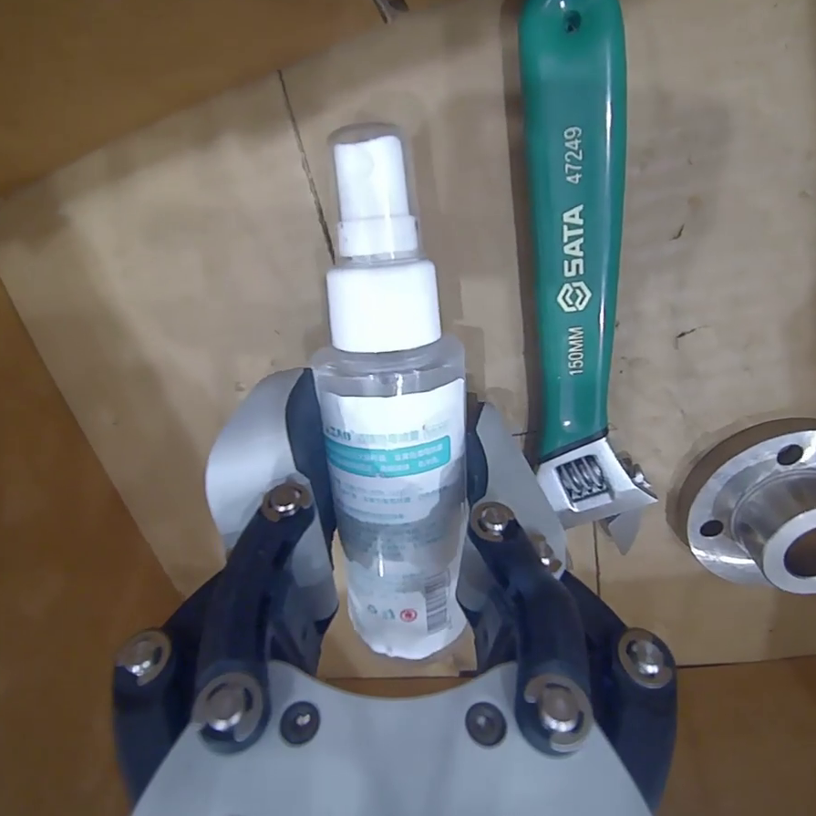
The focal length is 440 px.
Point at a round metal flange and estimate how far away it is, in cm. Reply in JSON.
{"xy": [783, 506], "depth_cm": 10.8}
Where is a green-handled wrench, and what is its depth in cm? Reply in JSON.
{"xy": [573, 61], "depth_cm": 8.3}
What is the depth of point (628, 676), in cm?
6.7
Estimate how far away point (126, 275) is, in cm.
13.2
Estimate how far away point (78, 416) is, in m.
0.160
